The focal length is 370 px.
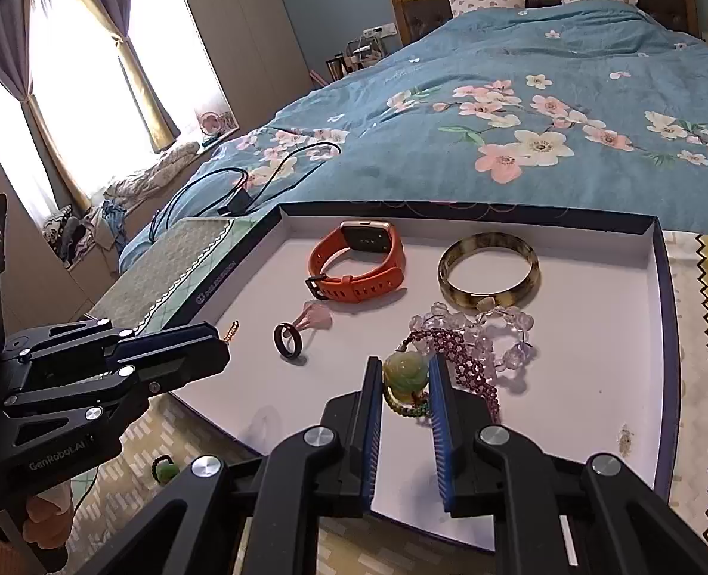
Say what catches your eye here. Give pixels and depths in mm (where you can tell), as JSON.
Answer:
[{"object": "purple woven bracelet", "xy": [461, 357]}, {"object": "pale green carved pendant", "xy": [404, 372], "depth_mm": 123}]

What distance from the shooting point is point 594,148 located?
39.4 cm

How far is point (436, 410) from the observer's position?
92 millimetres

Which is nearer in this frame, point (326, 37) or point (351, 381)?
point (351, 381)

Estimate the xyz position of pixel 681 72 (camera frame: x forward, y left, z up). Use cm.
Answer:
(56.8, -88.1, 60.4)

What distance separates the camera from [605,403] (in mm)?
130

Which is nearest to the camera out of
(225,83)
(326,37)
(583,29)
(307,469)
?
(307,469)

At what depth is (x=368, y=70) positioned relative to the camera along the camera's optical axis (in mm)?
1293

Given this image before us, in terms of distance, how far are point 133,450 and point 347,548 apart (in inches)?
6.81

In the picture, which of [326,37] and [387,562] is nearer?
[387,562]

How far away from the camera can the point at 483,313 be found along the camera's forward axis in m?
0.180

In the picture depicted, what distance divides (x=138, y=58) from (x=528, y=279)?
273.2cm

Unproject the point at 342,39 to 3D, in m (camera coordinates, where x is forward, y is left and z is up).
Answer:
(2.226, 0.141, 1.797)

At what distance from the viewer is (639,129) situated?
0.447 m

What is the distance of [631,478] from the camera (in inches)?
2.07

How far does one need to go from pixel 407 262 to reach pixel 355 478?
0.188 m

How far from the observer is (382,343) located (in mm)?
205

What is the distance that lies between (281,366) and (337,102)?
108.7 cm
